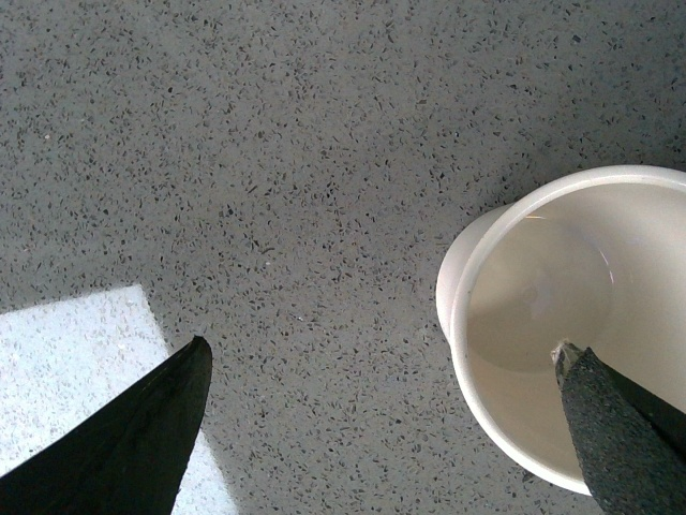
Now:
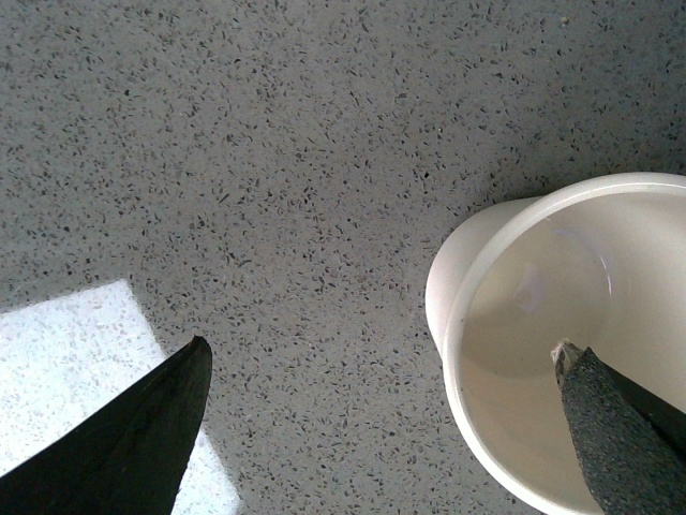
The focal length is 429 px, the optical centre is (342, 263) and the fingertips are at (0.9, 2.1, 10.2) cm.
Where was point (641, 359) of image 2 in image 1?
[643, 358]
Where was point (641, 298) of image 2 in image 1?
[643, 297]
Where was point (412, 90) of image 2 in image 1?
[431, 97]
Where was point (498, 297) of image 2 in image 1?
[505, 294]
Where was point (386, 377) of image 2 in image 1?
[395, 365]
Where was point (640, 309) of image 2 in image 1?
[642, 308]
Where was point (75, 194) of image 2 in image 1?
[116, 180]
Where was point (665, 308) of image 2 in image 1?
[666, 307]
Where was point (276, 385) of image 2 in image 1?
[290, 368]
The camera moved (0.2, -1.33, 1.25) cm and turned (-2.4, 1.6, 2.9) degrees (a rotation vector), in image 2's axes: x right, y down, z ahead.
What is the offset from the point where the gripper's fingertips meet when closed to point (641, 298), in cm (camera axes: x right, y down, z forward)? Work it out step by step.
Same point in image 1: (643, 297)
Lens distortion: small
With the camera's turn undone = (643, 297) rotated by (2.4, -1.6, -2.9) degrees = (626, 264)
Parallax in y = 264 - 298 = -34 px
Pixels from centre = 264 - 263 = 1 px
Depth = (focal length × move down - pixels from centre × move ahead) / parallax = (429 × (-1.33) - 1 × 1.25) / (-34) = (-570.57 - 1.25) / (-34) = -571.82 / (-34) = 16.8 cm
Right of the camera ≈ 11.9 cm
Down from the camera ≈ 1.4 cm
Offset = (right, down, depth) - fingertips = (11.9, 1.4, 16.8) - (0.9, 2.1, 10.2) = (11.0, -0.7, 6.6) cm
Between the fingers? no
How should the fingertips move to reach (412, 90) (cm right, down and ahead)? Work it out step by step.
Same point in image 1: (431, 97)
Lens distortion: small
With the camera's turn undone = (431, 97) rotated by (2.4, -1.6, -2.9) degrees = (411, 73)
Parallax in y = 73 - 90 = -17 px
Pixels from centre = 73 - 263 = -190 px
Depth = (focal length × move down - pixels from centre × move ahead) / parallax = (429 × (-1.33) - (-190) × 1.25) / (-17) = (-570.57 - (-237.5)) / (-17) = -333.07 / (-17) = 19.6 cm
Right of the camera = (x - centre x) × depth / focal length = (412 - 342) × 19.6 / 429 = 3.2 cm
Down from the camera = (y - centre y) × depth / focal length = (90 - 263) × 19.6 / 429 = -7.9 cm
Offset = (right, down, depth) - fingertips = (3.2, -7.9, 19.6) - (0.9, 2.1, 10.2) = (2.3, -10.0, 9.4) cm
Between the fingers? no
